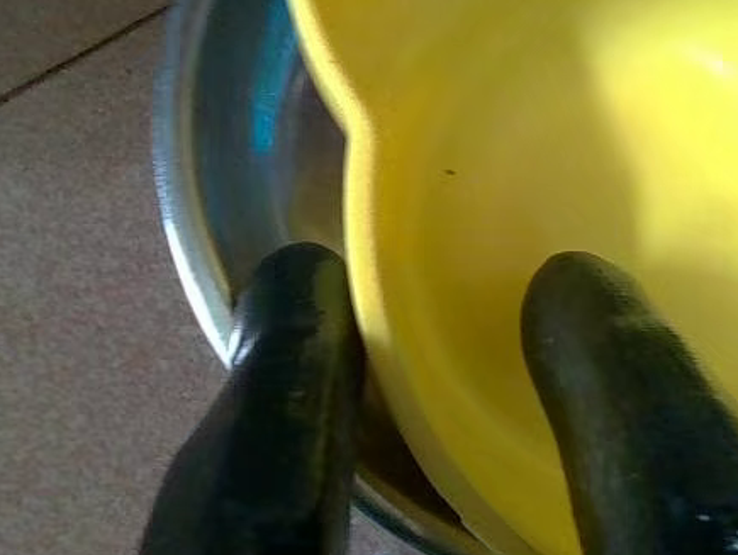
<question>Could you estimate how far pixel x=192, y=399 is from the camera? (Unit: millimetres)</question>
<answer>I'd say 130 millimetres.</answer>
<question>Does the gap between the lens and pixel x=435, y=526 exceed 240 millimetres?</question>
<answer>nope</answer>
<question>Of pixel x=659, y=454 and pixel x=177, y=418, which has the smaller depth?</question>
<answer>Pixel x=659, y=454 is nearer the lens.</answer>
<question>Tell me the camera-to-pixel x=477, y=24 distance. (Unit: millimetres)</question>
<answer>That's 126 millimetres.</answer>
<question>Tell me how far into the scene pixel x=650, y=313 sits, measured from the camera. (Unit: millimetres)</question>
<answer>Estimated at 79 millimetres.</answer>
